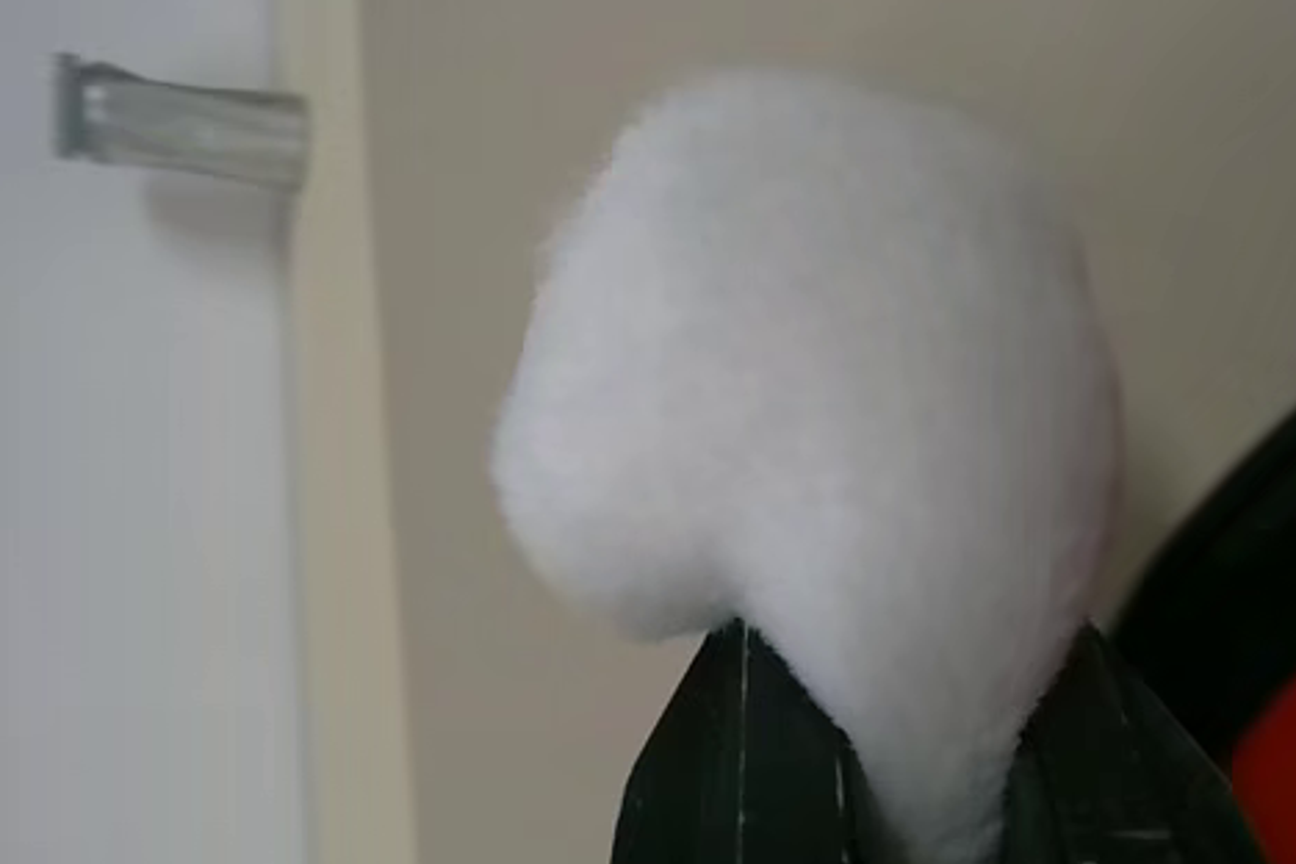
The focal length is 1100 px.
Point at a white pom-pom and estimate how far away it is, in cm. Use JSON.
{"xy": [810, 402], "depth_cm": 6.6}
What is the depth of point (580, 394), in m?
0.074
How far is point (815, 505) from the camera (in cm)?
6.5
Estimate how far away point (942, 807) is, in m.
0.065
